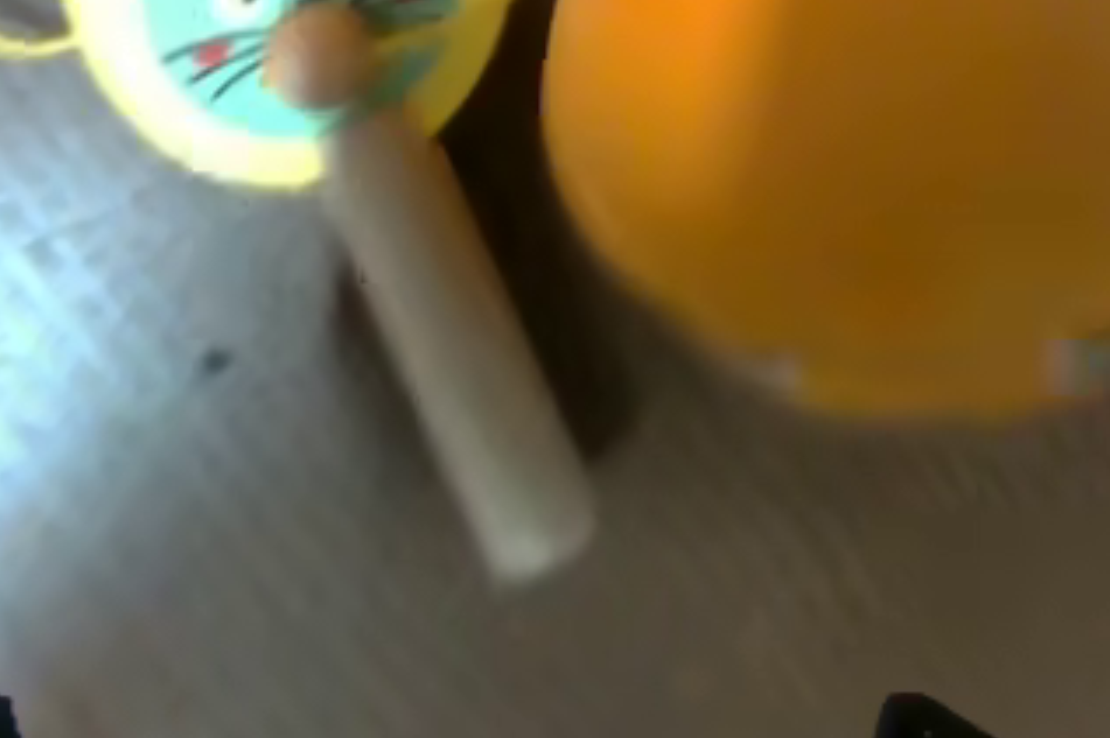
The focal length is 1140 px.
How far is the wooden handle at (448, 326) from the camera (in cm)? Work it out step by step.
Actual size ≈ 7.2 cm
Opposite edges: (307, 13), (557, 568)
Apparent size = √((557 - 307)² + (568 - 13)²) = 609 px
Distance from the camera = focal length · actual size / apparent size = 1140 · 7.2 / 609 = 13.5 cm
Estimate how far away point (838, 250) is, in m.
0.09
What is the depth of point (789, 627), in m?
0.16
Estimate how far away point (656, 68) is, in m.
0.09
